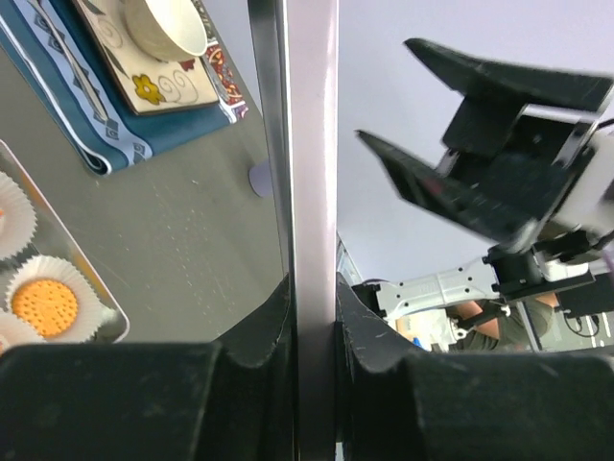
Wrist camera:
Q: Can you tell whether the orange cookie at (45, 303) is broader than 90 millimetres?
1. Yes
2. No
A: 2
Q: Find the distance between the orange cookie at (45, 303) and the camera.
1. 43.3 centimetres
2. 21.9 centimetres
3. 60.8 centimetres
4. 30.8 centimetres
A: 4
